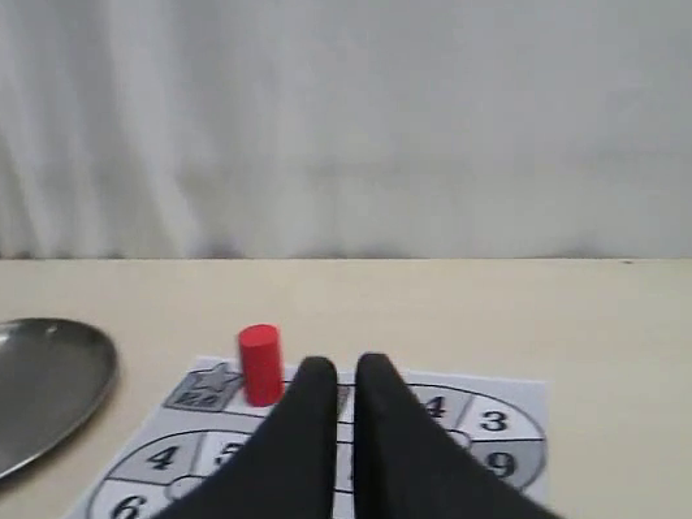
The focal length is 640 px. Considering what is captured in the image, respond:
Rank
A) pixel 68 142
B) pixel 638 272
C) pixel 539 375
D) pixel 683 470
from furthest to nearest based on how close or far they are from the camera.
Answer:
pixel 68 142
pixel 638 272
pixel 539 375
pixel 683 470

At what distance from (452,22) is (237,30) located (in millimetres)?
223

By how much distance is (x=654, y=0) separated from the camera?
0.589 m

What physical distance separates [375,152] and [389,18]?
0.456 feet

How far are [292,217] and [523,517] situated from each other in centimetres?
70.4

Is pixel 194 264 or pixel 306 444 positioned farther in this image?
pixel 194 264

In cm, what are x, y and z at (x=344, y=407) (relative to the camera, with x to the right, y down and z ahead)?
(0.0, 2.8, 12.1)

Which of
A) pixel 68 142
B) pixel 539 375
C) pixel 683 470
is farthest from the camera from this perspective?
pixel 68 142

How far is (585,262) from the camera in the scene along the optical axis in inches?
27.54

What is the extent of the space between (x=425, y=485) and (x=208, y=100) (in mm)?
696

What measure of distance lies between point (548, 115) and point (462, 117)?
3.30 inches

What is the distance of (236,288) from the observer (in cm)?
70.7

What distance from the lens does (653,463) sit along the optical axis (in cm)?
42.0

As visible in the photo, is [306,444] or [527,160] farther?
[527,160]

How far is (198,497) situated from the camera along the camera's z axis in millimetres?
69

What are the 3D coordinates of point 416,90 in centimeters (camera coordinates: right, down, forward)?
(7.3, -17.5, 66.7)

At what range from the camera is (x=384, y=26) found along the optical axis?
25.44 inches

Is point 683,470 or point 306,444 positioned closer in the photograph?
point 306,444

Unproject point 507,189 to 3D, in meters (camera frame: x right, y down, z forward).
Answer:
(0.173, -0.075, 0.695)

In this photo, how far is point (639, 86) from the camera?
62.5 centimetres

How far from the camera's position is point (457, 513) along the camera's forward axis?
6.6 cm

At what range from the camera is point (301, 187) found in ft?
2.432

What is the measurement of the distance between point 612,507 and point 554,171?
37.9cm
